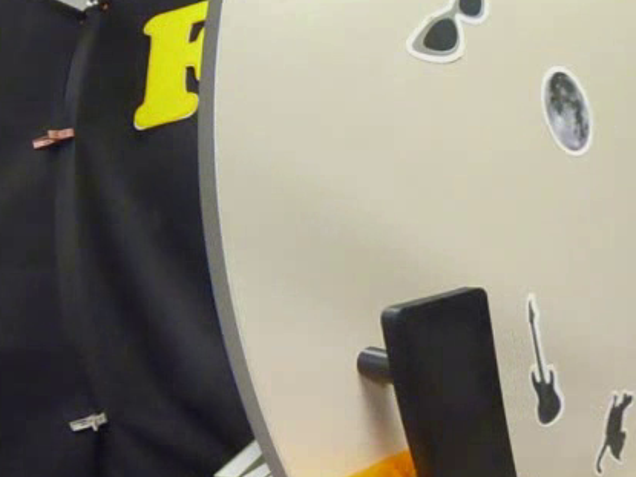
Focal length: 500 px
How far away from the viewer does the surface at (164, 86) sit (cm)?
Somewhere near 104.3 cm.
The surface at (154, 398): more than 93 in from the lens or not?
No
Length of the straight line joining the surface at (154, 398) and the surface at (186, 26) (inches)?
Straight line: 35.5 in.
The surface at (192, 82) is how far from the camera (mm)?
I'd estimate 1022 mm.
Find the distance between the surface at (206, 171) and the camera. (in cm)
Estimated at 12.9 cm.
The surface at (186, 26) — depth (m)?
It's 1.043 m away.
